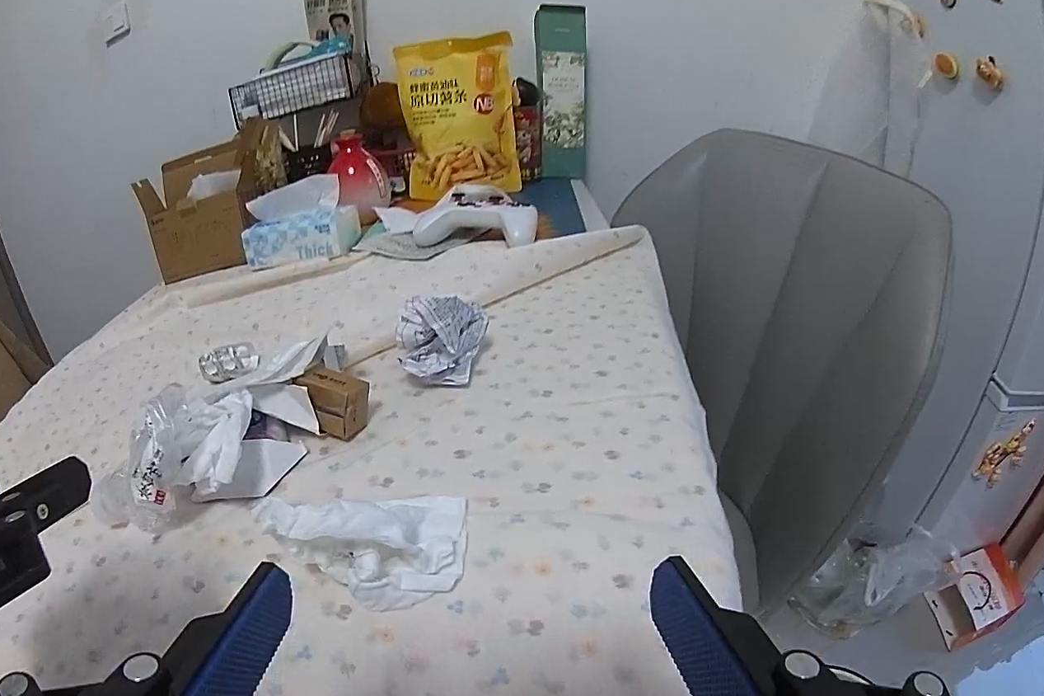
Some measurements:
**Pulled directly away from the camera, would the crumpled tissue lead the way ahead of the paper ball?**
No

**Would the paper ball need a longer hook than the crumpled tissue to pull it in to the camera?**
Yes

